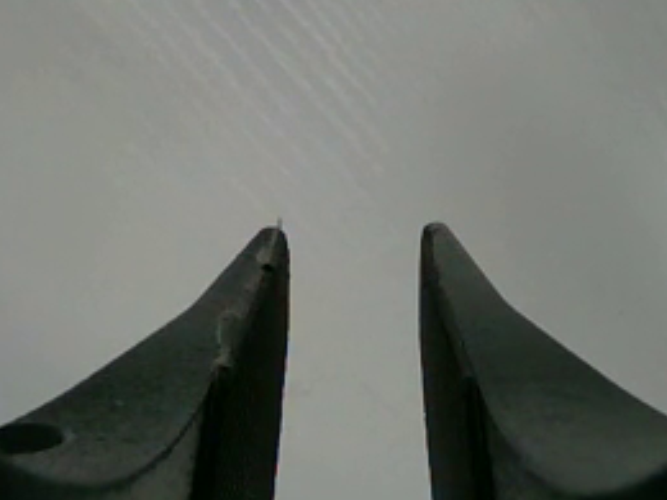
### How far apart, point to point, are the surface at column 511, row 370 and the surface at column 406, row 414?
0.193 m.

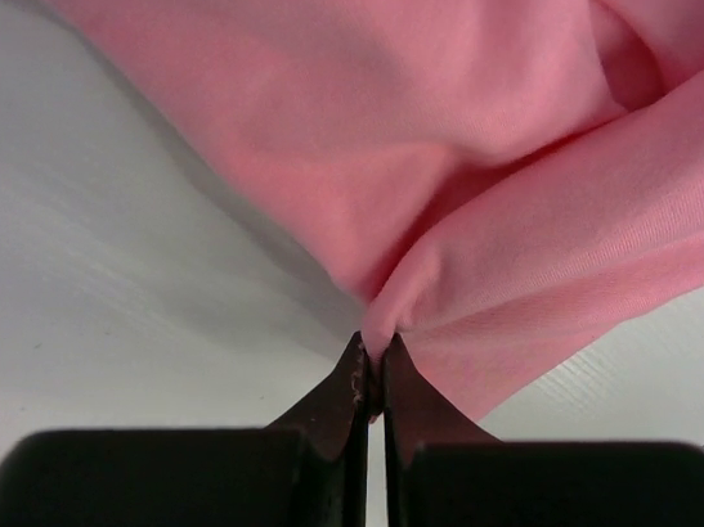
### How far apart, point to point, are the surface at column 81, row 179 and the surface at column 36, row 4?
0.037 m.

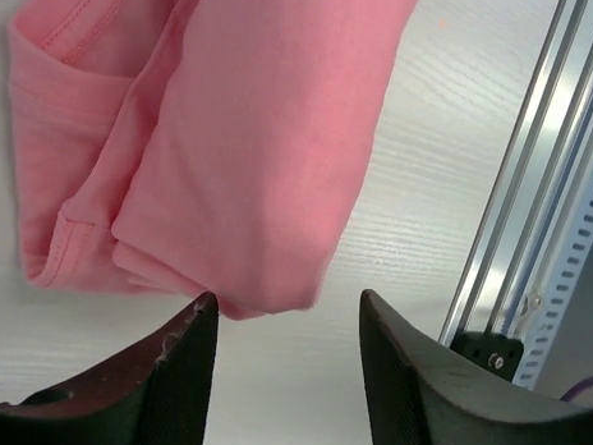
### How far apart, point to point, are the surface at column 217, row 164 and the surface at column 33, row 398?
0.100 m.

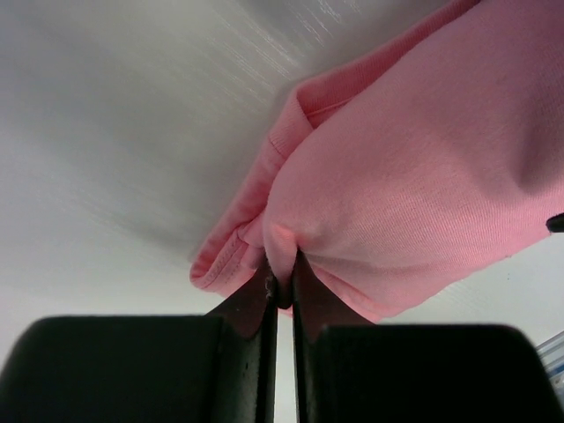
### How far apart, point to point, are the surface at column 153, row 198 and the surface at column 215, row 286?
0.049 m.

